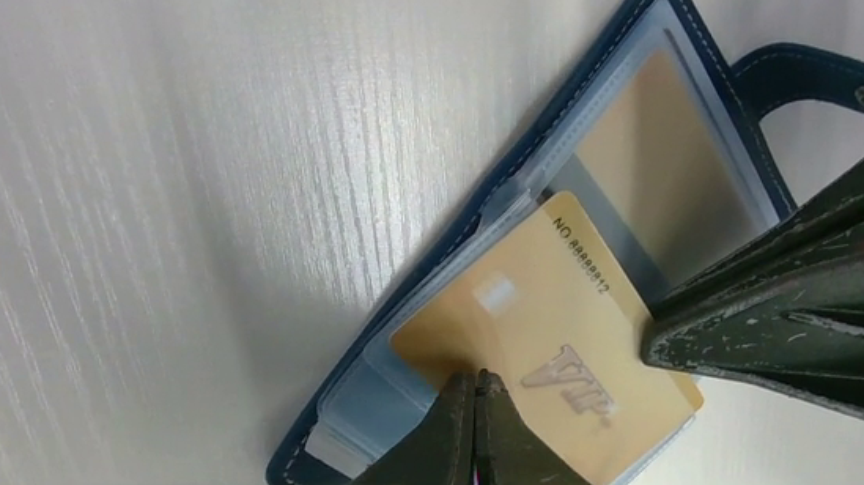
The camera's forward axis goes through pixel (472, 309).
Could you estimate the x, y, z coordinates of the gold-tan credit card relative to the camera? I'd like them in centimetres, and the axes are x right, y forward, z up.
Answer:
(2.7, 15.9, -1.2)
